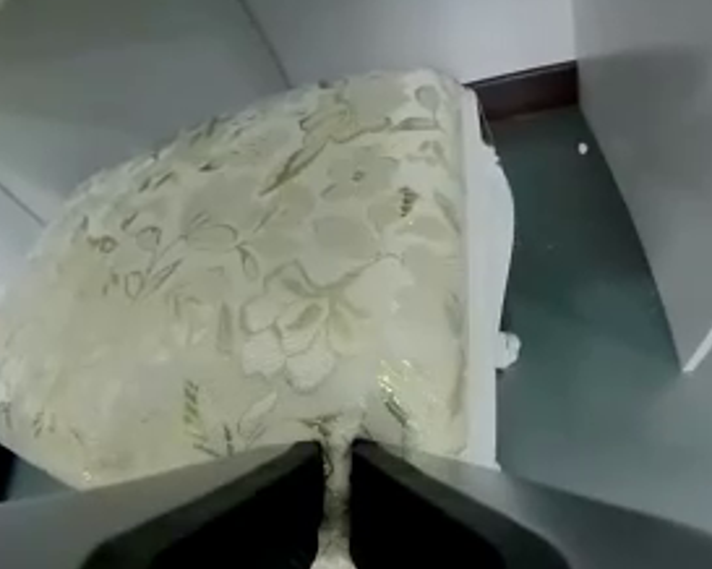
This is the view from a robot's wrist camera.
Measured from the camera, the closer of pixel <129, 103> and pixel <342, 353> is pixel <342, 353>.
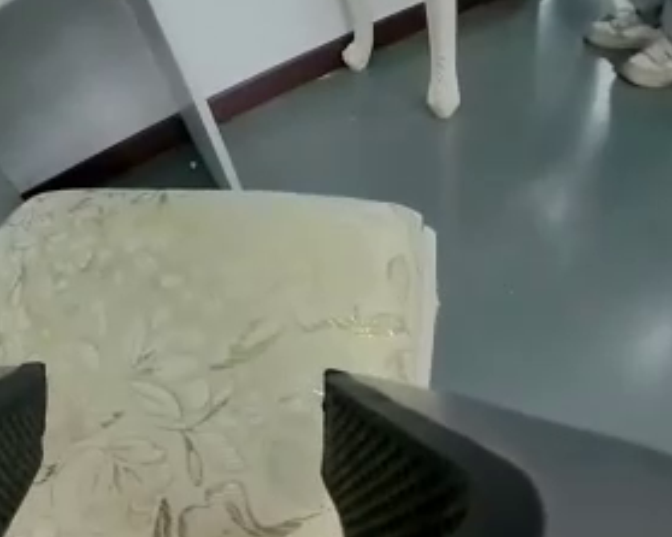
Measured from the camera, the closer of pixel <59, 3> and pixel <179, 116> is pixel <59, 3>.
